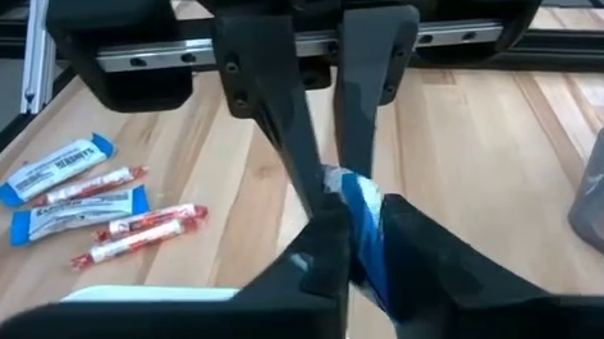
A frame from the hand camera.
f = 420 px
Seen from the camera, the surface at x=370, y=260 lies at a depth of ten centimetres.
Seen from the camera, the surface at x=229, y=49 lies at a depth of fifteen centimetres.
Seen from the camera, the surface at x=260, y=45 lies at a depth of fifteen centimetres.
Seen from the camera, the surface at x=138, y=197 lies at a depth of thirty-four centimetres.
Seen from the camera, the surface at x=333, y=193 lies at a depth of eleven centimetres.
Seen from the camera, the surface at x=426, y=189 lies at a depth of thirty-four centimetres.
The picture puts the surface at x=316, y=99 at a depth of forty-four centimetres.
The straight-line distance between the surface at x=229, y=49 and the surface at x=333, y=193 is seven centimetres.
